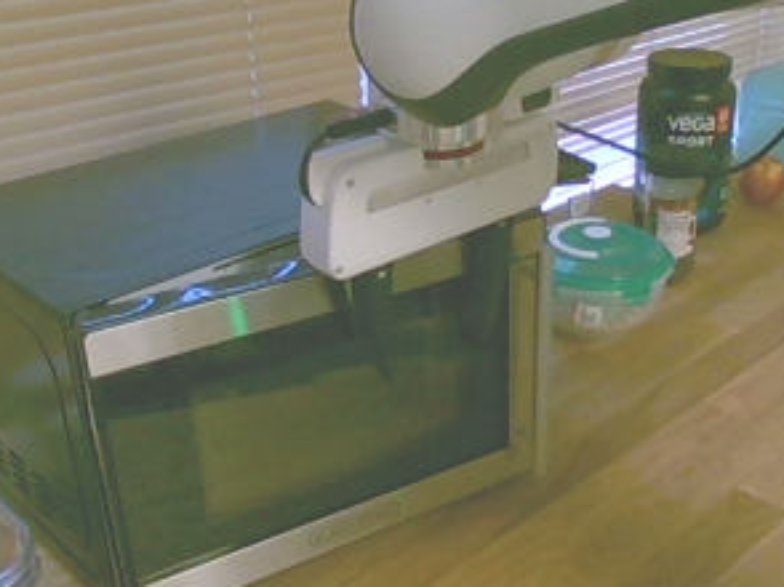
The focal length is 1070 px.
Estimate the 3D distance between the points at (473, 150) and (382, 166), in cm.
6.5
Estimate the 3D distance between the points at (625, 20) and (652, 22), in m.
0.011
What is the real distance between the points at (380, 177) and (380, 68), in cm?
13.7
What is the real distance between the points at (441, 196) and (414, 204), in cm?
2.2
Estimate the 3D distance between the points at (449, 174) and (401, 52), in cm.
19.4
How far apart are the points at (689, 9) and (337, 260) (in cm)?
29.3
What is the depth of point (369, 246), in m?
0.667
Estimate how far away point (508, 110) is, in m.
0.675
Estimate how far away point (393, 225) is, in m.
0.674
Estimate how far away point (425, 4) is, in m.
0.494
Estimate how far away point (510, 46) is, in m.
0.482
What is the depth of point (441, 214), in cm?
70.0
